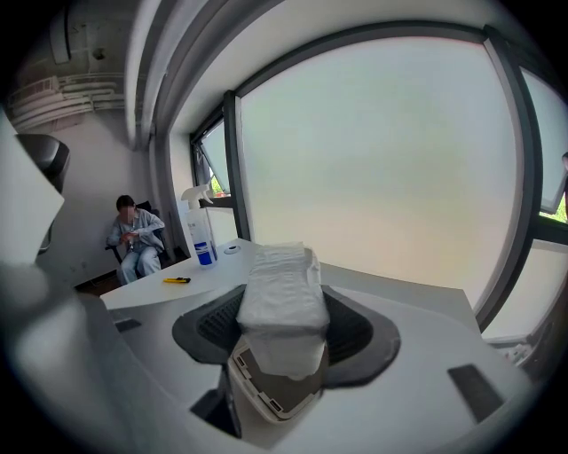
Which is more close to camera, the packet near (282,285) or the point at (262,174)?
The packet near (282,285) is the nearer one.
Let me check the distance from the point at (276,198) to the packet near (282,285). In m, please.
approx 0.804 meters
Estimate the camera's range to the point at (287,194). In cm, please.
Roughly 79.5 centimeters from the viewpoint.
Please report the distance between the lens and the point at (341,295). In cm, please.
Looks like 6.9 centimeters.
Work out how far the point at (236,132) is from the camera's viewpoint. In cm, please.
About 85.3 centimeters.
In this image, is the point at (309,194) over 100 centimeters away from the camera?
No.
